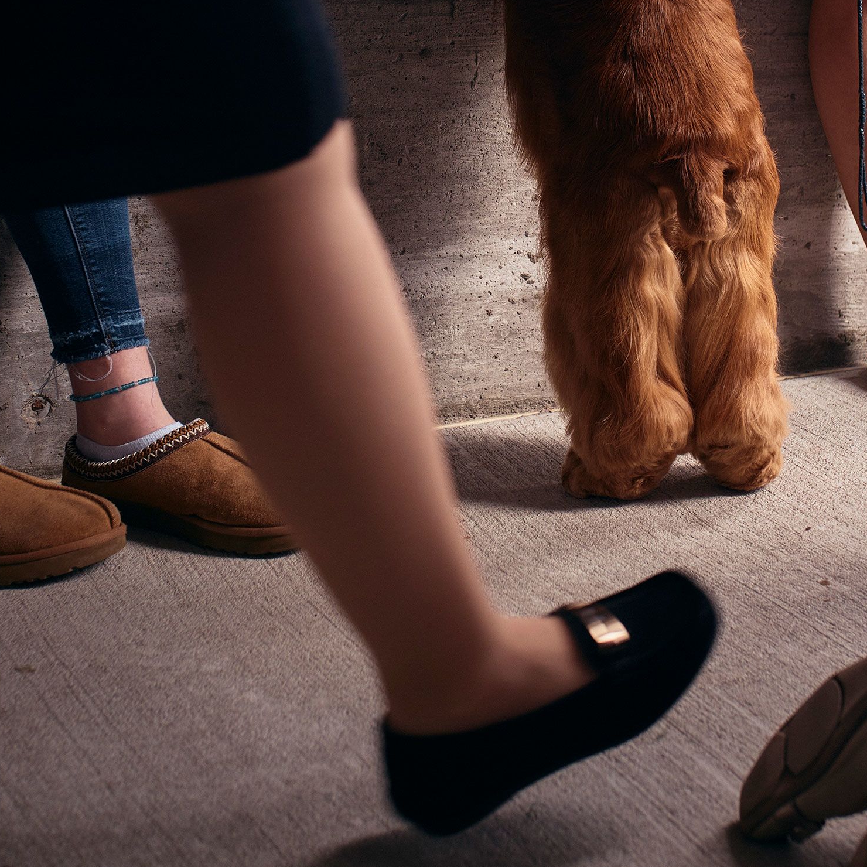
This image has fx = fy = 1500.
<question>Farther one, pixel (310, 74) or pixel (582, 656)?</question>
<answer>As for pixel (310, 74) and pixel (582, 656), the farther away is pixel (582, 656).</answer>
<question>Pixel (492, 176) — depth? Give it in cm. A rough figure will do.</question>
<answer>Seen from the camera, pixel (492, 176) lies at a depth of 174cm.</answer>
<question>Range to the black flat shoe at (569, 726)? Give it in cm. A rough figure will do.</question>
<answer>The distance from the camera to the black flat shoe at (569, 726) is 85cm.</answer>
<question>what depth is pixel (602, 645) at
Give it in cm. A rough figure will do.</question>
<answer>The camera is separated from pixel (602, 645) by 87cm.</answer>
